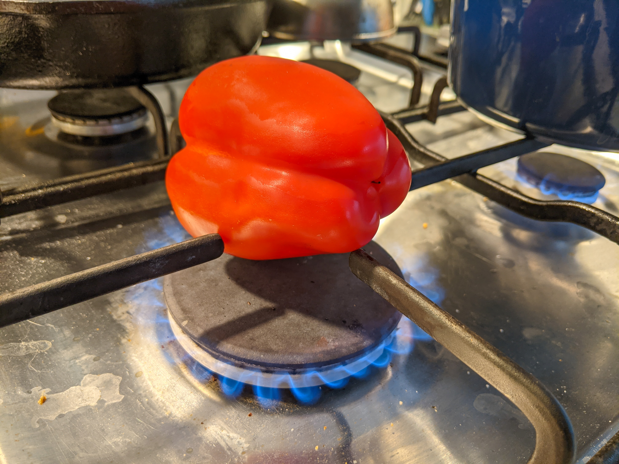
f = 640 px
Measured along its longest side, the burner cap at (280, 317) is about 94 millimetres.
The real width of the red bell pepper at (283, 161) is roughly 80 millimetres.
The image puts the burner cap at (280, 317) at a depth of 263 millimetres.
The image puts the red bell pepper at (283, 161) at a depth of 257 millimetres.
